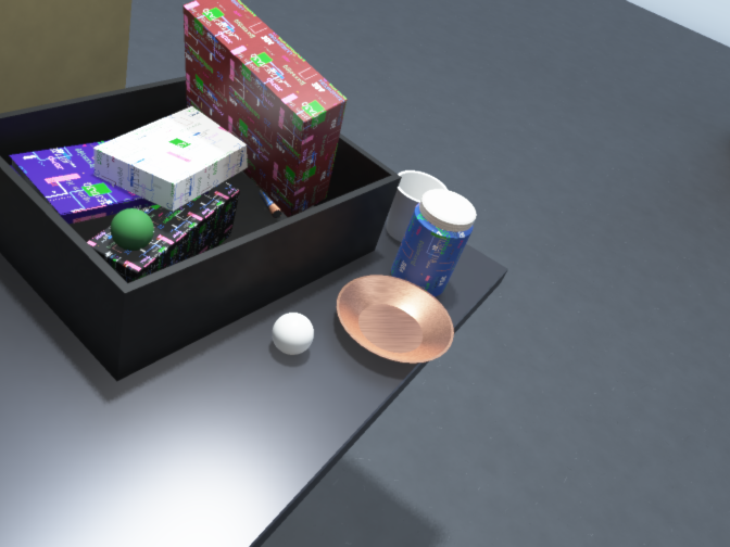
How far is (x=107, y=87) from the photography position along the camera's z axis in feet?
4.17

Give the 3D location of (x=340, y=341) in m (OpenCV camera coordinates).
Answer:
(-0.028, 0.078, 0.829)

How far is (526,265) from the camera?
2.17 meters

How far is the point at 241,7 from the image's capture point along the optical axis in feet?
2.64

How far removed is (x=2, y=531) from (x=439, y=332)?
499 millimetres

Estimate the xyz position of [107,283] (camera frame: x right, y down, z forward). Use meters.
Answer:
(-0.231, 0.009, 0.642)

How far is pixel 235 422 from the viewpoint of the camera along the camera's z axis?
704 millimetres

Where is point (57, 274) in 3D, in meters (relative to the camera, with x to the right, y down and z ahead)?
(-0.304, 0.001, 0.705)

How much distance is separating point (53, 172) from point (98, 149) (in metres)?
0.06

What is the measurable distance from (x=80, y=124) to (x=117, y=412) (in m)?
0.37

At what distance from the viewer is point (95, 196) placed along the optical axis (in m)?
0.75

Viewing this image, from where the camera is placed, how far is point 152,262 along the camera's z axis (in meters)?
0.73

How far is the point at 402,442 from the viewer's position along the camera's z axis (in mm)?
1540

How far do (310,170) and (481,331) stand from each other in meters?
1.17

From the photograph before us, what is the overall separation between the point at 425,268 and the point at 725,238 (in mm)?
2139

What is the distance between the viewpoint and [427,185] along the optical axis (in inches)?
39.91

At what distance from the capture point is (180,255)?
79.4cm
